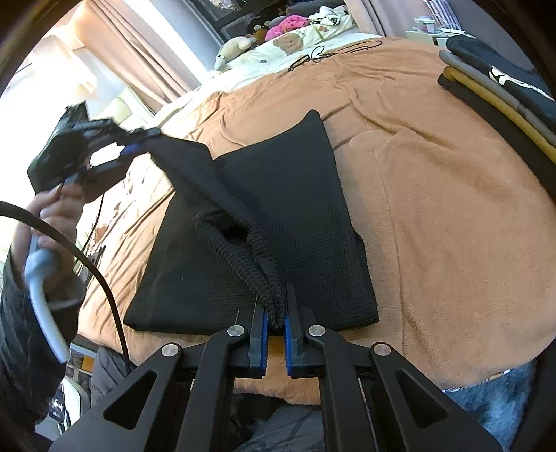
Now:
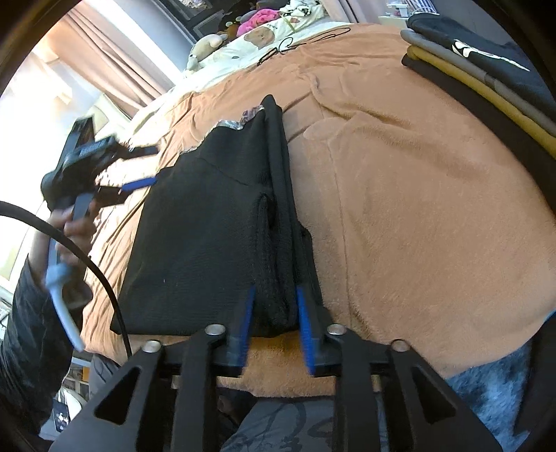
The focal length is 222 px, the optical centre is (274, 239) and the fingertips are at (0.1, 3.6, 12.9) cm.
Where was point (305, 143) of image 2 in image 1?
[351, 152]
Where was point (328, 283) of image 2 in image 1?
[382, 289]
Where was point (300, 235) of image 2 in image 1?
[354, 242]
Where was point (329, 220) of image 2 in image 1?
[381, 229]
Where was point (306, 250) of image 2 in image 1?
[360, 257]
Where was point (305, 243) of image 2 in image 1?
[359, 250]
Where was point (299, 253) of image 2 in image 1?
[352, 259]
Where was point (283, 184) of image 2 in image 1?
[333, 190]
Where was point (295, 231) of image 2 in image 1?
[348, 237]
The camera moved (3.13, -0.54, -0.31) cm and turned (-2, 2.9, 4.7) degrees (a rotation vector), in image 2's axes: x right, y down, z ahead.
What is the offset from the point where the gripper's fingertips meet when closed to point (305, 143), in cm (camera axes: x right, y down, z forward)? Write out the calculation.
Match in image 1: (351, 152)
Lens distortion: too large to triangulate
Depth ~ 22.2 cm
Right of the camera ~ 3.3 cm
Down from the camera ~ -10.4 cm
Offset = (right, down, depth) - fingertips = (3.3, -10.4, 22.2) - (0.1, 3.6, 12.9) = (3.2, -14.0, 9.3) cm
Between the fingers? no
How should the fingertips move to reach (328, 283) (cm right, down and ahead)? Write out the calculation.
Match in image 1: (382, 289)
Lens distortion: too large to triangulate
Depth ~ 13.8 cm
Right of the camera ~ 3.5 cm
Down from the camera ~ 2.8 cm
Offset = (right, down, depth) - fingertips = (3.5, 2.8, 13.8) - (0.1, 3.6, 12.9) = (3.4, -0.8, 0.9) cm
Between the fingers? maybe
